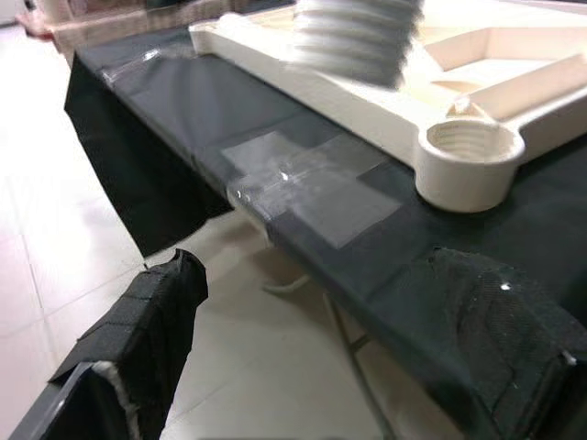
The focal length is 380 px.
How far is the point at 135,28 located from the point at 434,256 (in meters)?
1.093

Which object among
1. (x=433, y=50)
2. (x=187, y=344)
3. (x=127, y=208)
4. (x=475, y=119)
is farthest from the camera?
(x=127, y=208)

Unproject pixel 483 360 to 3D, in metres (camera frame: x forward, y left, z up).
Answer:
(0.079, -0.040, -0.030)

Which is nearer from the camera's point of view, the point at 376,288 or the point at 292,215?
the point at 376,288

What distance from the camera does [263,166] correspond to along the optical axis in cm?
27.9

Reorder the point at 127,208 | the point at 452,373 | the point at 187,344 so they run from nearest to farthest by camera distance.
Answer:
the point at 187,344, the point at 452,373, the point at 127,208

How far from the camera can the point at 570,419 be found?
0.205 ft

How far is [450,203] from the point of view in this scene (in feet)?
0.698

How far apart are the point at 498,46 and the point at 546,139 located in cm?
23.2

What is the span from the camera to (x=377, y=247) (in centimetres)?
19.9

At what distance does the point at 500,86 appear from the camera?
255 mm

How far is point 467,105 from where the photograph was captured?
248 millimetres

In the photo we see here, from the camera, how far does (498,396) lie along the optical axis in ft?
0.239

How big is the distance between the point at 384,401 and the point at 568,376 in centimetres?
81.1

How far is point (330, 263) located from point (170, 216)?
30.85 inches

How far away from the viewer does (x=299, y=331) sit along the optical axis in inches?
36.31

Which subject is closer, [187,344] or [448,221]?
[187,344]

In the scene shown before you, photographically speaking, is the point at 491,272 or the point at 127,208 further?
the point at 127,208

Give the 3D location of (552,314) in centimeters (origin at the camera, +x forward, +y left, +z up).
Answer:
(6.8, -4.7, -1.8)

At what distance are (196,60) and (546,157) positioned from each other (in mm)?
449

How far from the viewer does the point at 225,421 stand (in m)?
0.787

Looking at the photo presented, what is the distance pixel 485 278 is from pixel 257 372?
2.808 ft

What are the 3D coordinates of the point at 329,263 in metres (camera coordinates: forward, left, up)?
(0.197, -0.017, -0.023)
